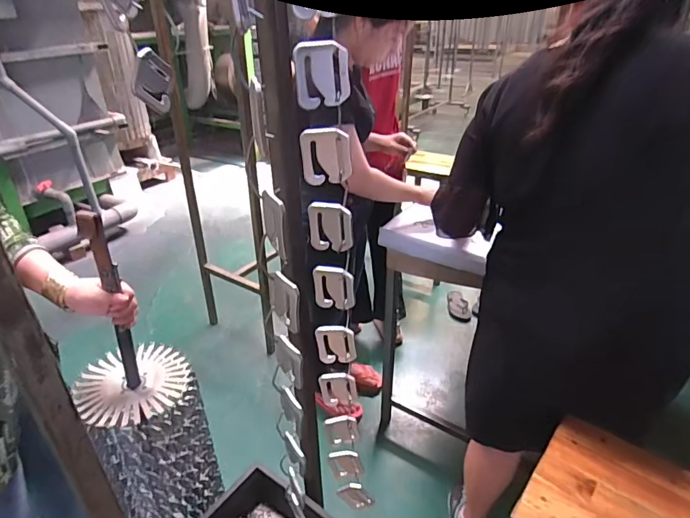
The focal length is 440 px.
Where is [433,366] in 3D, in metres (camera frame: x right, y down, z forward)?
(0.379, 0.464, 1.936)

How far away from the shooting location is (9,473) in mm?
668

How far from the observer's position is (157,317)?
2179 millimetres

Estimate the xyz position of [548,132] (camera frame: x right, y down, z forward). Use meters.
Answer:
(0.322, -0.202, 0.719)

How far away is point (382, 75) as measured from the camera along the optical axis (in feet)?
4.895

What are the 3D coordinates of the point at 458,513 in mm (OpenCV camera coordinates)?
(318, 719, 1267)

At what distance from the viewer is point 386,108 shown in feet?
5.160

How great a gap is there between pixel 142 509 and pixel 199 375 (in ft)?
3.421

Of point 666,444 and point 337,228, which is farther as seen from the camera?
point 666,444

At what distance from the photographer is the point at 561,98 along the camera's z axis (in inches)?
26.92

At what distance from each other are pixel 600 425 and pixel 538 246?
1.194 feet

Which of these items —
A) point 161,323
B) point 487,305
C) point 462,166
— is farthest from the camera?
point 161,323

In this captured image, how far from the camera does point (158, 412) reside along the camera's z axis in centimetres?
79.2

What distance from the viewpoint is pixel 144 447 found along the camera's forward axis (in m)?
0.799

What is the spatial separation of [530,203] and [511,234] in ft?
0.252

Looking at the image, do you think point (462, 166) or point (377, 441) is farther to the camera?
point (377, 441)

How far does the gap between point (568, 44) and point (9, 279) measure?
0.777 meters

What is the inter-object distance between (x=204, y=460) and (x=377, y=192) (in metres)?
0.747

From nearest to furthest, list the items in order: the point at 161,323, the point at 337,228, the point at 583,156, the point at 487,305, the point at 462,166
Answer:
the point at 337,228, the point at 583,156, the point at 462,166, the point at 487,305, the point at 161,323

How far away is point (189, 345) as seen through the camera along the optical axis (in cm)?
207.6

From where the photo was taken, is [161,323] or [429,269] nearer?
[429,269]

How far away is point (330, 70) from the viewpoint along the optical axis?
28.6cm

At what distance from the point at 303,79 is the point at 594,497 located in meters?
0.835
